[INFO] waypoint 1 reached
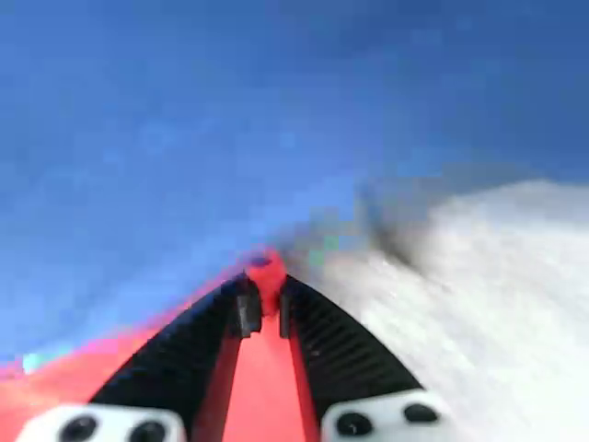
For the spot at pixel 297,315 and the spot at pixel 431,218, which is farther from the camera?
spot at pixel 431,218

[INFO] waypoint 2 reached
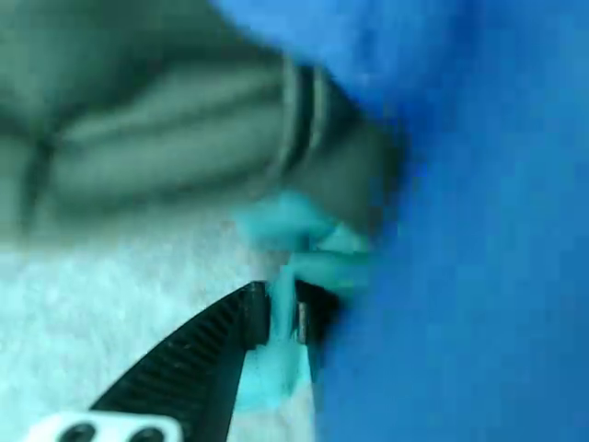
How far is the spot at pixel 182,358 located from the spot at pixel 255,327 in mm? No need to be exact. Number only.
30

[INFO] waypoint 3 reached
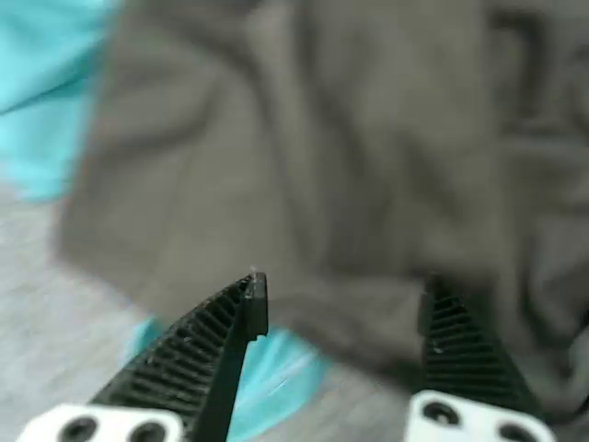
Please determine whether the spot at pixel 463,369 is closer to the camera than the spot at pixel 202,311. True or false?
true

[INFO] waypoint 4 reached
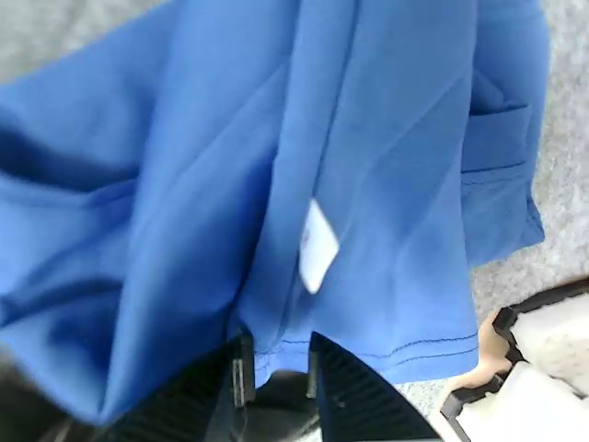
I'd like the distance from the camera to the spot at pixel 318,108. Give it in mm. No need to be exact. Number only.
116

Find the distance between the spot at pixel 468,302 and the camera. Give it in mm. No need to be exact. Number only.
159

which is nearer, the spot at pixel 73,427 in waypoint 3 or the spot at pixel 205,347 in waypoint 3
spot at pixel 73,427 in waypoint 3

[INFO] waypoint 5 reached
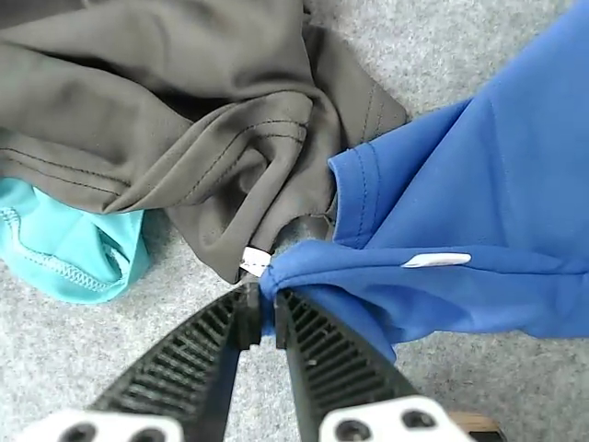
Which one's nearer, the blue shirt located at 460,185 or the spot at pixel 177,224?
blue shirt located at 460,185

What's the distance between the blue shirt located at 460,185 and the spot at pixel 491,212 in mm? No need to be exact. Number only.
19

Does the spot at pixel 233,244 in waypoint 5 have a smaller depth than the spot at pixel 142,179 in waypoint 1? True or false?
false

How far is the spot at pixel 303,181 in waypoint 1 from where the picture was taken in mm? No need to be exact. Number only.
132

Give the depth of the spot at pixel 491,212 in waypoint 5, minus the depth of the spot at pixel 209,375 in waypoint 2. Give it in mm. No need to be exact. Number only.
75

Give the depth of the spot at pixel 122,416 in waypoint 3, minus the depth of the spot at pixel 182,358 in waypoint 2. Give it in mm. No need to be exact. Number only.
-21

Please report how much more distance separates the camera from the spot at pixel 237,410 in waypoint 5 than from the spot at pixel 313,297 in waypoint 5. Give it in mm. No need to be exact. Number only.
91

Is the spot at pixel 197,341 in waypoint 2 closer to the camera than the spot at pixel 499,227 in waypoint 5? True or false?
true

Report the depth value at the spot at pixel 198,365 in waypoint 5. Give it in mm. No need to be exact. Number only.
93

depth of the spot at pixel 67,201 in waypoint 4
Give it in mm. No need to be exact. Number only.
121

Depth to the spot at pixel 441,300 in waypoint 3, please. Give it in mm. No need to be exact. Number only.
112

